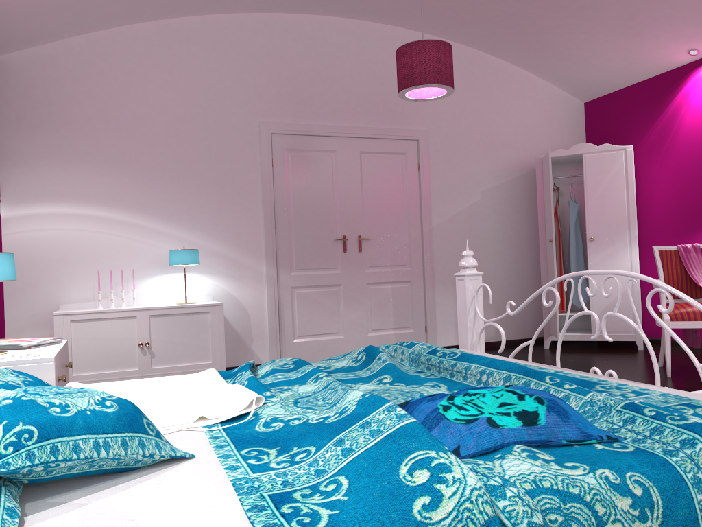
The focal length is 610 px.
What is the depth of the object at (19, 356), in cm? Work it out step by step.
Edges: (9, 355), (32, 355)
True size ≈ 9.1 cm
Size in the image = 32 − 9 = 23 px
Distance from the camera = focal length × true size / size in the image = 610 × 9.1 / 23 = 241.3 cm
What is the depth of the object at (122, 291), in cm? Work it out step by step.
Edges: (121, 269), (121, 307)
True size ≈ 28.2 cm
Size in the image = 307 − 269 = 38 px
Distance from the camera = focal length × true size / size in the image = 610 × 28.2 / 38 = 452.7 cm
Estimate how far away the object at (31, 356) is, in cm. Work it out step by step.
Edges: (19, 357), (41, 356)
True size ≈ 8.3 cm
Size in the image = √((41 − 19)² + (357 − 356)²) = 22 px
Distance from the camera = focal length × true size / size in the image = 610 × 8.3 / 22 = 230.1 cm
